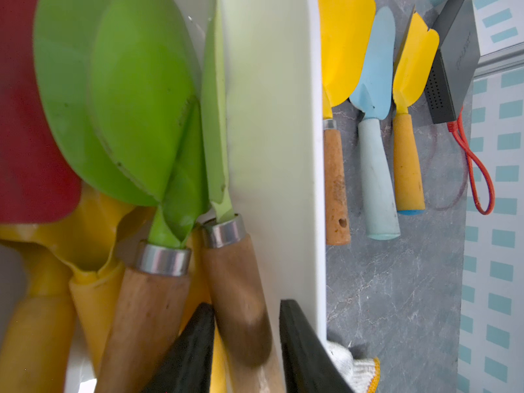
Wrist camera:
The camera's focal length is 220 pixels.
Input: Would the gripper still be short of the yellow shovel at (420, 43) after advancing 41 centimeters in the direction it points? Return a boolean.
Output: False
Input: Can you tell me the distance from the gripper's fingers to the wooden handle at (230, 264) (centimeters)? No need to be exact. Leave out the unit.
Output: 3
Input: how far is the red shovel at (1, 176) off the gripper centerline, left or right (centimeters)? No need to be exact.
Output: 7 left
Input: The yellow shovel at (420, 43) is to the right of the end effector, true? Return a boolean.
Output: True
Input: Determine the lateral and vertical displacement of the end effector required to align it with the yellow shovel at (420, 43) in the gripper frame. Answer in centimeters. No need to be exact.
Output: 20 right / 11 up
